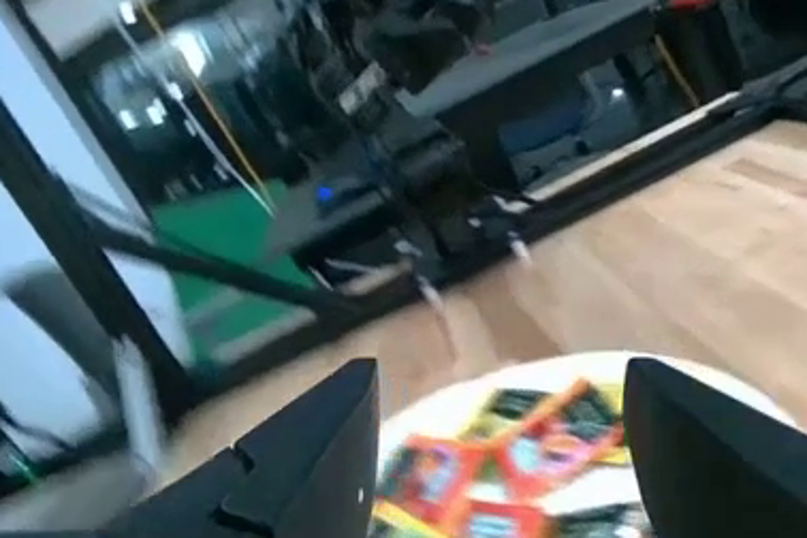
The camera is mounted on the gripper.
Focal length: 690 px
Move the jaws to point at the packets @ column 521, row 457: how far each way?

right by 3.6 centimetres / down by 18.8 centimetres

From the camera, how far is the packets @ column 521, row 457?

about 40.1 centimetres

